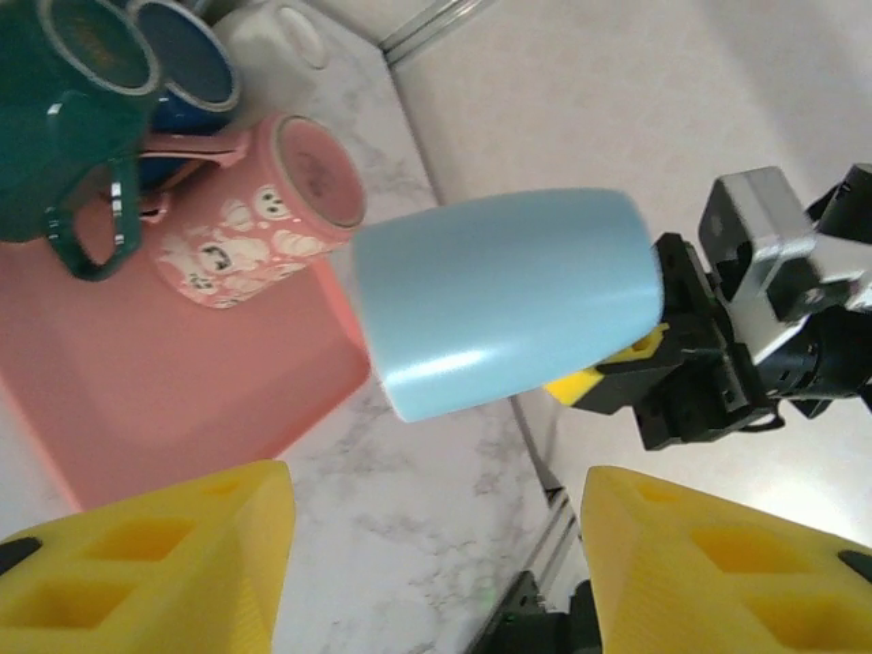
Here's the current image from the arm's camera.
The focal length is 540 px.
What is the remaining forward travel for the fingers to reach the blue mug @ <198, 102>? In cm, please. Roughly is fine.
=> 24 cm
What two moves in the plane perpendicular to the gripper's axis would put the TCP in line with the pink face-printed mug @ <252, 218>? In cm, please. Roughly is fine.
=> left by 11 cm / down by 2 cm
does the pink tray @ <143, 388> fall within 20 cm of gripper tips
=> nope
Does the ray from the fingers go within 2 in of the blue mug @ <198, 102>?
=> nope
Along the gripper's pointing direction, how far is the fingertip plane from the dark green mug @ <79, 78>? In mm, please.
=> 154 mm
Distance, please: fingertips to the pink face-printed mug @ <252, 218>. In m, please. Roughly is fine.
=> 0.24 m
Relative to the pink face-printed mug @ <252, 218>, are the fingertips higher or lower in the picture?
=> lower
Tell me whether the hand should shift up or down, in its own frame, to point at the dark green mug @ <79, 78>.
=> up
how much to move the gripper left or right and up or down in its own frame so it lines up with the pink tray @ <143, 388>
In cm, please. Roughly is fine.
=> left by 17 cm / down by 11 cm
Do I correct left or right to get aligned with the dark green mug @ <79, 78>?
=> left
